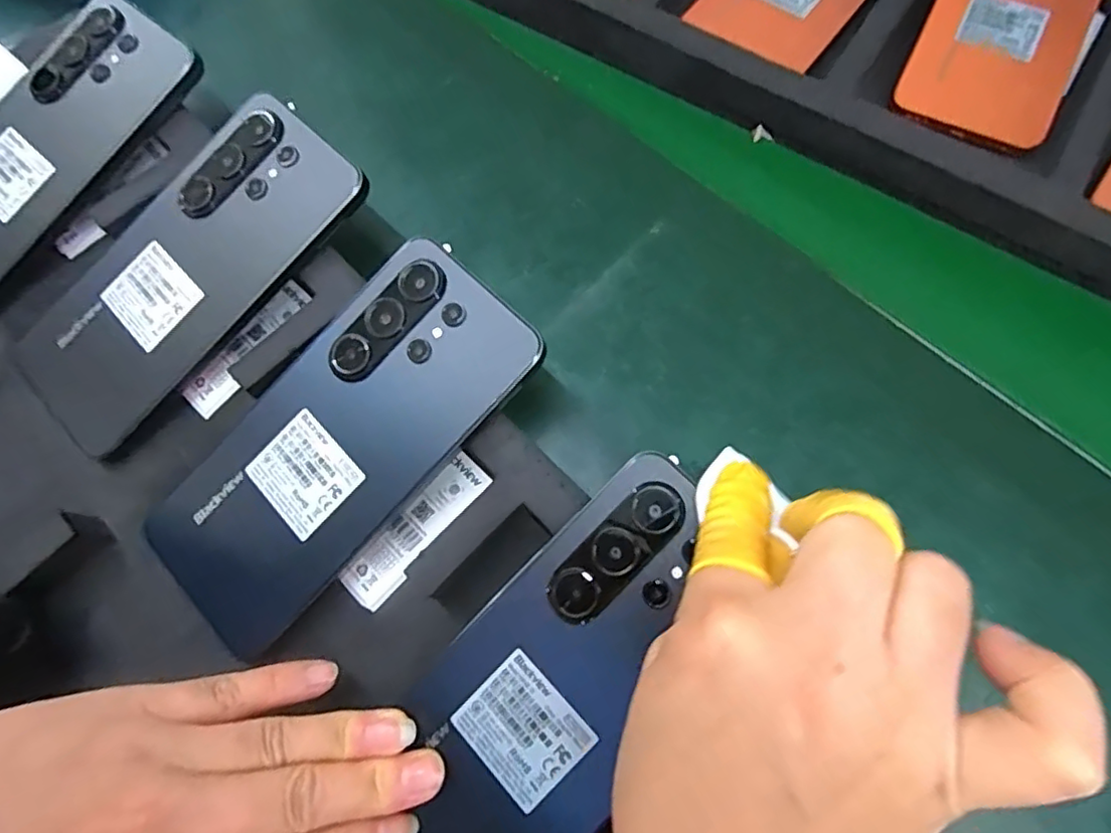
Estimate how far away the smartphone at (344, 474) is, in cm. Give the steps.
Opposite edges: (488, 288), (192, 601)
Real size parallel to the image plane ≈ 17.0 cm
Size in the image = √((488 − 192)² + (601 − 288)²) = 431 px
Focal length ≈ 610 px
Distance from the camera = focal length × real size / size in the image = 610 × 17.0 / 431 = 24.1 cm
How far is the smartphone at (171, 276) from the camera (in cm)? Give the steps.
Opposite edges: (319, 136), (49, 412)
Real size parallel to the image plane ≈ 17.1 cm
Size in the image = √((319 − 49)² + (412 − 136)²) = 386 px
Distance from the camera = focal length × real size / size in the image = 610 × 17.1 / 386 = 27.0 cm
